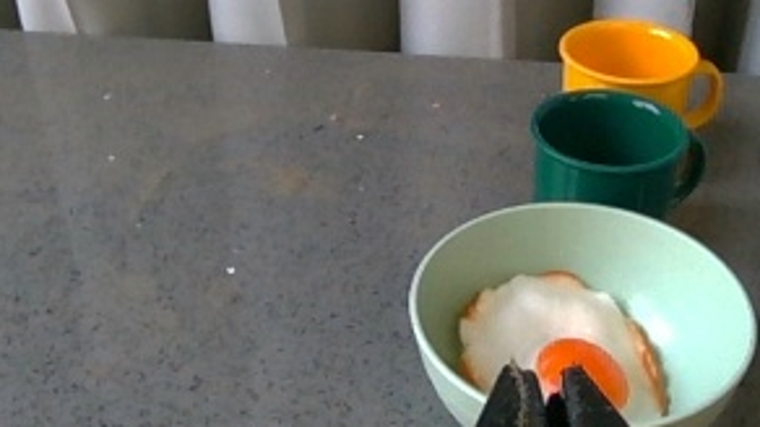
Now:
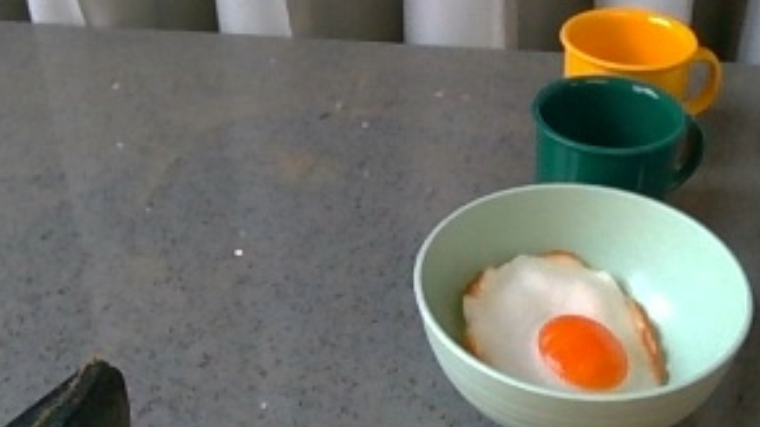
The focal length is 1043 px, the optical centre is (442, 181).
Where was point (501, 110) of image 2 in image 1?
[498, 122]
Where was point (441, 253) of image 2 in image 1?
[437, 274]
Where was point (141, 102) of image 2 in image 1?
[133, 114]
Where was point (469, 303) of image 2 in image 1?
[466, 326]
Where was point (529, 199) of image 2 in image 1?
[527, 218]
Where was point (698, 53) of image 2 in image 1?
[700, 65]
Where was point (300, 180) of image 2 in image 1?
[294, 195]
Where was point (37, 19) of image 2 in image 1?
[28, 27]
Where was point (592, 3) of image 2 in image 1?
[591, 14]
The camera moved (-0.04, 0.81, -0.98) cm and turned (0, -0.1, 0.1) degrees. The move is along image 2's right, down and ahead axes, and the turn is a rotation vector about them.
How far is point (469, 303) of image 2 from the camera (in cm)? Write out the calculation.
Same point in image 1: (466, 326)
Lens distortion: small
With the camera's turn undone = (466, 326) rotated by (0, 0.1, -0.1) degrees = (468, 326)
Parallax in y = 326 − 303 = 23 px
Pixels from centre = 326 − 181 = 145 px
Depth = (focal length × move down − pixels from centre × move ahead) ÷ parallax = (1043 × 0.81 − 145 × (-0.98)) ÷ 23 = (844.83 − (-142.1)) ÷ 23 = 986.93 ÷ 23 = 42.9 cm
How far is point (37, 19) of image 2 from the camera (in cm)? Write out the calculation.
Same point in image 1: (28, 27)
Lens distortion: small
With the camera's turn undone = (28, 27) rotated by (0, 0.1, -0.1) degrees = (30, 28)
Parallax in y = 28 − 19 = 9 px, too small to triangulate
Depth ≈ 73.0 cm
